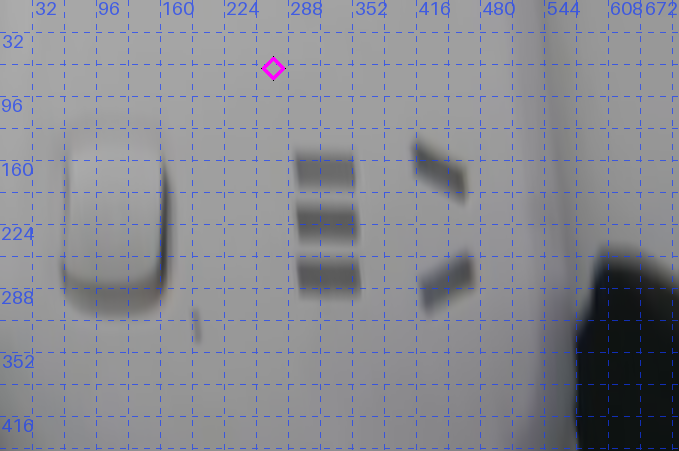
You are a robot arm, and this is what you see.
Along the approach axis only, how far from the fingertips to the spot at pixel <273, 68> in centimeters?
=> 2.0 cm
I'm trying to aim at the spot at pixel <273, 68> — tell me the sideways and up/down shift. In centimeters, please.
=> Left: 0.1 cm, up: 3.1 cm
